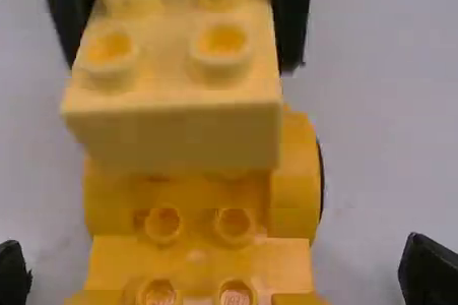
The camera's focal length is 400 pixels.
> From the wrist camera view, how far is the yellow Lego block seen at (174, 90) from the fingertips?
0.055 m.
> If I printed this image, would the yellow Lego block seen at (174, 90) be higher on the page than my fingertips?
Yes.
